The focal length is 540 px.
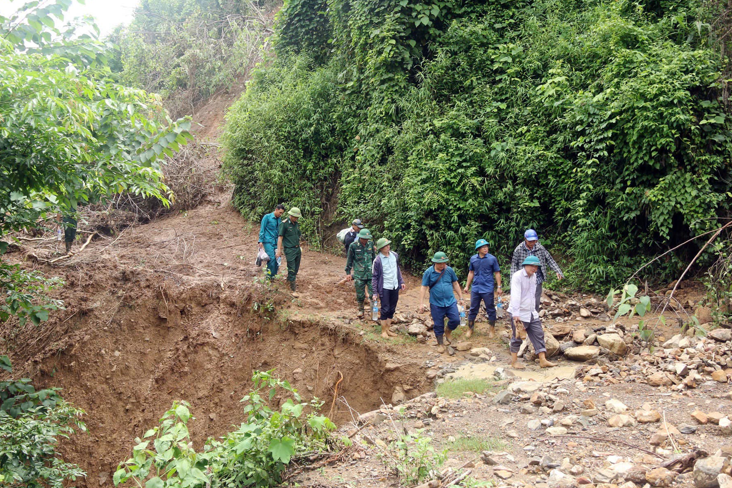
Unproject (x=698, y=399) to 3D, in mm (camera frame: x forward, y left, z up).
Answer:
(5423, -3356, -1564)

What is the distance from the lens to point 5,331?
9331mm

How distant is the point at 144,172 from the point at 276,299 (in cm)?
477

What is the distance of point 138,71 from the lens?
20.5 metres

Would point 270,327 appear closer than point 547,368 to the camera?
No

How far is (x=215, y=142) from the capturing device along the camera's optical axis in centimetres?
1723

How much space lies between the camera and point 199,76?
793 inches

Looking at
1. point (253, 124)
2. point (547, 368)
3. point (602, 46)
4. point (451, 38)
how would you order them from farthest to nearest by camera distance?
point (253, 124) → point (451, 38) → point (602, 46) → point (547, 368)

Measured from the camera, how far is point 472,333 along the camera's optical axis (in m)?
8.85

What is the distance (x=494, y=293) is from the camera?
8.65 meters

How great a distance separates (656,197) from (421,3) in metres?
6.70

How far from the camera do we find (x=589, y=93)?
9176mm

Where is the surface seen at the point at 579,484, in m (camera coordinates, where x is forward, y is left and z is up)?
(3.93, -1.56, -1.76)

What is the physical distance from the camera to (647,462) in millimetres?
4160

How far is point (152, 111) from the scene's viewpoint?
5442 mm

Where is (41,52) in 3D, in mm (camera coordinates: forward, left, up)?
(5439, 3202, 1888)

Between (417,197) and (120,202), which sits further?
(120,202)

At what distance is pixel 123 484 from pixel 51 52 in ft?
22.5

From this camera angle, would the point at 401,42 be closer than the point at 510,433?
No

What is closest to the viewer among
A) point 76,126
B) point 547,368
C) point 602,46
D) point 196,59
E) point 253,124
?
point 76,126

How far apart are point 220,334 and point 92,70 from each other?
209 inches

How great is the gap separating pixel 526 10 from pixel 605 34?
7.97 feet

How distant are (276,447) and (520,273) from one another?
4054 mm
